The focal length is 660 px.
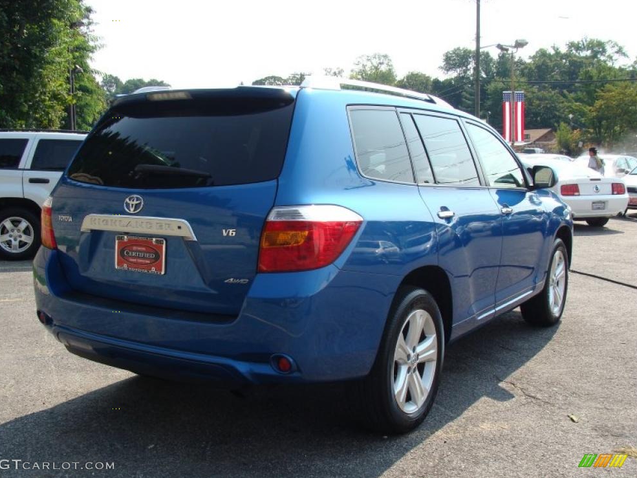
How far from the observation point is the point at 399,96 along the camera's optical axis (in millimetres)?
4117

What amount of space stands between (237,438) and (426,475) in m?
1.01

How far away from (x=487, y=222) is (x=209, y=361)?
2.21 meters

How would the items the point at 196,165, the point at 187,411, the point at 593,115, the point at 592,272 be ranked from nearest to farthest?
the point at 196,165, the point at 187,411, the point at 592,272, the point at 593,115

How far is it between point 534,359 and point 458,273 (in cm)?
151

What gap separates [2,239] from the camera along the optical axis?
31.5 feet

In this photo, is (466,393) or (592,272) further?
(592,272)

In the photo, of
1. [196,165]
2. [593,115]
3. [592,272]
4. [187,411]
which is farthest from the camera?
[593,115]

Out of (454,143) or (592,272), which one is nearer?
(454,143)

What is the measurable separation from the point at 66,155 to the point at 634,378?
833 cm

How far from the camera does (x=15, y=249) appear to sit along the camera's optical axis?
31.6 ft

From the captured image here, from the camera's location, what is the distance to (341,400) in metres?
4.03

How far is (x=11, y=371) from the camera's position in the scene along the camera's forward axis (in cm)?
452

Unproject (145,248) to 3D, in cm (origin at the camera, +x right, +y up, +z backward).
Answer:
(-84, -4, -317)

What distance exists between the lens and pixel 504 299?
475 centimetres

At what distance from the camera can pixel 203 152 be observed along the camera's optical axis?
3.16 meters

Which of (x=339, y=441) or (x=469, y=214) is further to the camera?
(x=469, y=214)

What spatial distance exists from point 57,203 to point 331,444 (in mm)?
1956

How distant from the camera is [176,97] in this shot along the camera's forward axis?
340 centimetres

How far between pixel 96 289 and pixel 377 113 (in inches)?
70.3

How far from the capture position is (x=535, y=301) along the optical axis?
5.71 metres

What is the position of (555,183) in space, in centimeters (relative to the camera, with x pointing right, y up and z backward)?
(197, 46, -548)

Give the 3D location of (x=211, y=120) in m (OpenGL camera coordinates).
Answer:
(-0.53, 0.59, -3.26)
